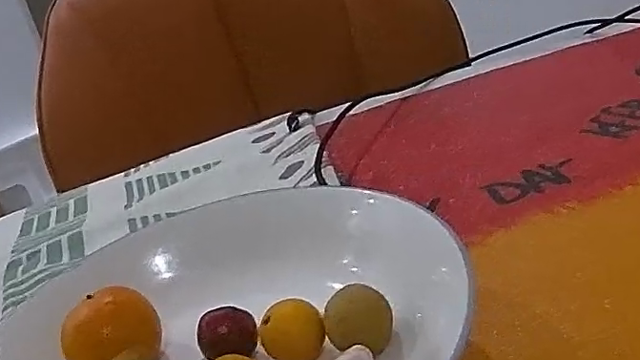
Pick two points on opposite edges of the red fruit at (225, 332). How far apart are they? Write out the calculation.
Actual size ≈ 2.4 cm
Opposite edges: (196, 335), (257, 329)
Size in the image = √((257 − 196)² + (335 − 329)²) = 61 px
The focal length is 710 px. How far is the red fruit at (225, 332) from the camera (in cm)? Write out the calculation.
Distance from the camera = focal length × actual size ÷ size in the image = 710 × 2.4 ÷ 61 = 27.9 cm
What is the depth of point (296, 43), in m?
0.801
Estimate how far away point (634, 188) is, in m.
0.314
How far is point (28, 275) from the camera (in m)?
0.432
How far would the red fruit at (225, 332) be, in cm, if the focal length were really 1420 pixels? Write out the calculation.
Distance from the camera = focal length × actual size ÷ size in the image = 1420 × 2.4 ÷ 61 = 55.9 cm
